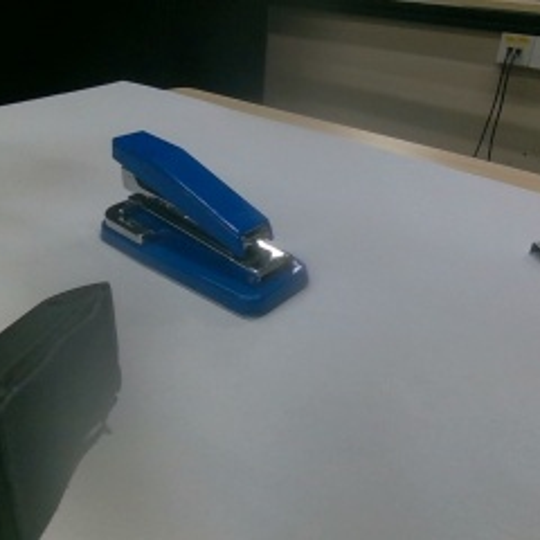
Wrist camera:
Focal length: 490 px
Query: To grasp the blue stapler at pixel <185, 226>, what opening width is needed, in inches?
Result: 2.2
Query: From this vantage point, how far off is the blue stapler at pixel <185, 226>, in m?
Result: 0.274
